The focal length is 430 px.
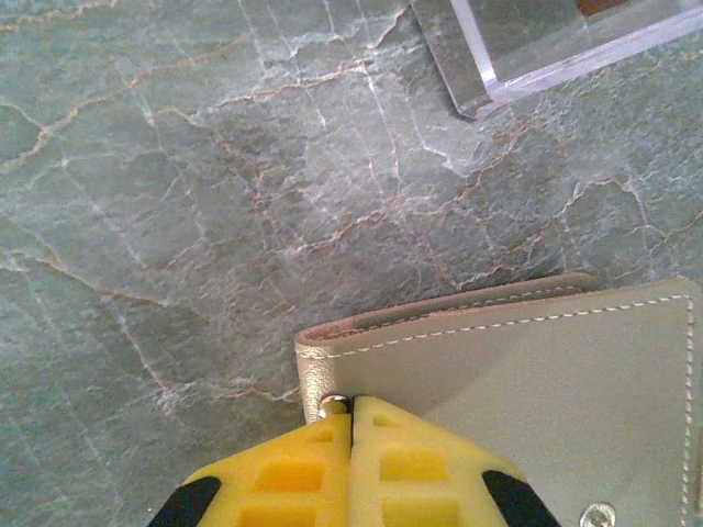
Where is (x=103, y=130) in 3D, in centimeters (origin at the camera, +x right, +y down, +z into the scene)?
(-4.3, -2.4, 7.6)

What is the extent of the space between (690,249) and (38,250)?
0.506 feet

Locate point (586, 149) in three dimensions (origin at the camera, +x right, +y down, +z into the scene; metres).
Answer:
(0.057, -0.027, 0.102)

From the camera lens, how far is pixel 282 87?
8.2cm

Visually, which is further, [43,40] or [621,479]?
[621,479]

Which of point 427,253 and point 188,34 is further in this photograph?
point 427,253

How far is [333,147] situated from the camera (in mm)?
87

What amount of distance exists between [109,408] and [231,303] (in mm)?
32

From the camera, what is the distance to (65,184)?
76 mm

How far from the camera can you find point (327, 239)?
0.09 metres

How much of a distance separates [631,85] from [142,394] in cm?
12.9

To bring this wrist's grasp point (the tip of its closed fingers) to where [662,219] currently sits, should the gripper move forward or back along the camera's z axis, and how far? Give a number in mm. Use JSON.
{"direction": "forward", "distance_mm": 19}

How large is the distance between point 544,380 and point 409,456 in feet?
0.12

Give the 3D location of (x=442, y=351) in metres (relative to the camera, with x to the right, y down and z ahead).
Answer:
(0.019, 0.018, 0.087)

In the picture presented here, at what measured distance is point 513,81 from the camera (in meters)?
0.08

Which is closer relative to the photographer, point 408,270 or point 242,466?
point 242,466

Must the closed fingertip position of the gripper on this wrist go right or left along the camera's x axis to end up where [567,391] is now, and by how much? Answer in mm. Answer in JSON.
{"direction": "right", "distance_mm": 46}

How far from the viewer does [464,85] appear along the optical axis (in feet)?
0.29

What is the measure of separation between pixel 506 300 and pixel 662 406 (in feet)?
0.13

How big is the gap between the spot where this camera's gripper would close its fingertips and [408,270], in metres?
0.04

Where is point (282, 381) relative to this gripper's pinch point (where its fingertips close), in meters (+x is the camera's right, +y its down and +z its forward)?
(-0.015, -0.009, 0.000)

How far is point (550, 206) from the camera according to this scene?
0.336 feet

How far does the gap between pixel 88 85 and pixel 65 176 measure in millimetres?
16

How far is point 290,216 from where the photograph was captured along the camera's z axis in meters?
0.09

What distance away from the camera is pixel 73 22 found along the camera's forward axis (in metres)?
0.07
